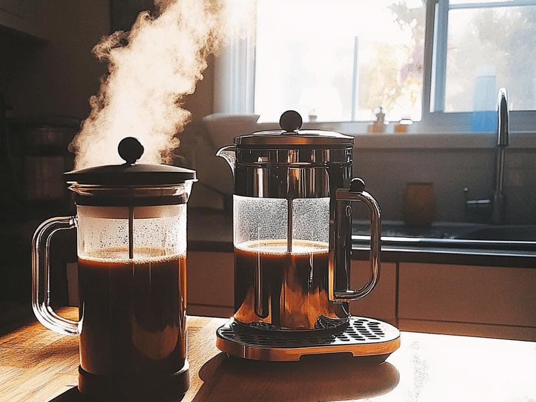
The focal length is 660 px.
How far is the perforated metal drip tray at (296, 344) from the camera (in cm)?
82.0
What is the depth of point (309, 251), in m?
0.84
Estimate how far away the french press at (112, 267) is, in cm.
69.5
